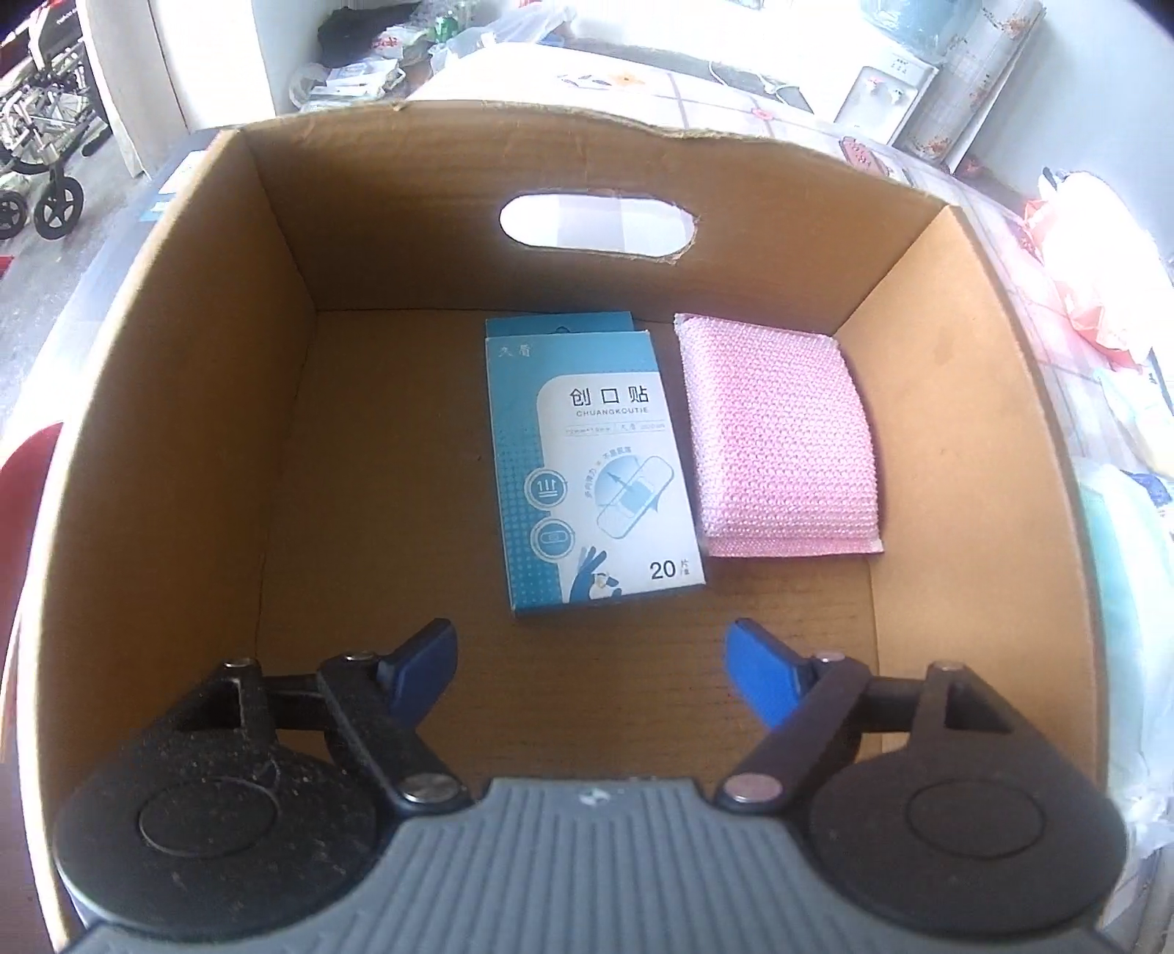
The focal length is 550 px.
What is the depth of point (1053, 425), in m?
0.135
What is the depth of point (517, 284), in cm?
23.2
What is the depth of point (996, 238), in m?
0.379
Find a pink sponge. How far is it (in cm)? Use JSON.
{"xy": [780, 428], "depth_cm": 21.7}
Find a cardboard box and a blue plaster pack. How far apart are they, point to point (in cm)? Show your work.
Cardboard box: at (271, 481), depth: about 20.1 cm
Blue plaster pack: at (596, 518), depth: about 20.3 cm
Difference in the image plane: about 13.6 cm
Depth difference = 20.3 - 20.1 = 0.2 cm
Straight-line distance = sqrt(difference in the image plane^2 + depth difference^2) = sqrt(13.6^2 + 0.2^2) = 13.6 cm
